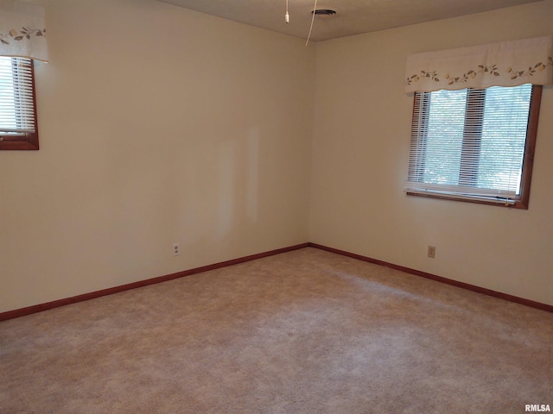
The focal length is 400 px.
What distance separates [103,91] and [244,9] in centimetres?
144

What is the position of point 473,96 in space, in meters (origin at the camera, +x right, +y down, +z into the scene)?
(1.75, -0.99, 3.60)

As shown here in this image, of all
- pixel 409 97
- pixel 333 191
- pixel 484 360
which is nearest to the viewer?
pixel 484 360

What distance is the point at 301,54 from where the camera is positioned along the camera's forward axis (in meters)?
4.68

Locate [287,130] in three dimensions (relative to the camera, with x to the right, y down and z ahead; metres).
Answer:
(0.13, -0.89, 4.69)

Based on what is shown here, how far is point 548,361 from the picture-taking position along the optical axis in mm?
2557

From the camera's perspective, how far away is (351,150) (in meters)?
4.59

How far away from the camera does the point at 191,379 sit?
2.29 m

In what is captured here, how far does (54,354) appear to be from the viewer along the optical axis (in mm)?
2502

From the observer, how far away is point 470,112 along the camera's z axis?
362 centimetres

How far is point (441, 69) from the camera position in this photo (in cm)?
370

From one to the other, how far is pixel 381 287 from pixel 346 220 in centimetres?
114

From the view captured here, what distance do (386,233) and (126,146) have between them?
276 centimetres

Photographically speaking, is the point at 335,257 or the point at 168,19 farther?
the point at 335,257

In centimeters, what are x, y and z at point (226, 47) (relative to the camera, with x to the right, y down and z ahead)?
(-49, -157, 399)

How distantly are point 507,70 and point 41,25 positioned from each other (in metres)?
3.58

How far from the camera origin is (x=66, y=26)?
2.99m

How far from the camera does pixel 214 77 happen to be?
3.94m

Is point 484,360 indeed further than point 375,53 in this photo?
No

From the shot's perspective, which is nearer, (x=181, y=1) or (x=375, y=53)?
(x=181, y=1)

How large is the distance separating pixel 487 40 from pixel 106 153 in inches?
133

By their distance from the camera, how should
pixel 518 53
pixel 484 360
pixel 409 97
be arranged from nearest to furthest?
pixel 484 360, pixel 518 53, pixel 409 97

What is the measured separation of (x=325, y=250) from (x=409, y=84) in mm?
2135
